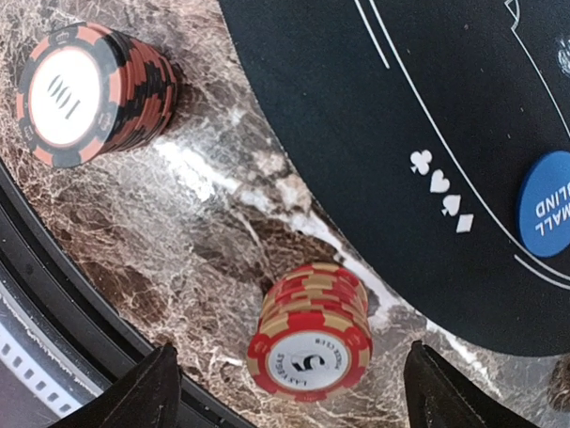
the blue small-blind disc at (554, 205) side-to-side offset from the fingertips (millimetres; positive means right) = 116
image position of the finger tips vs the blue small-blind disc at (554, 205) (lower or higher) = lower
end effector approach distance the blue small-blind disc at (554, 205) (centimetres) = 3.7
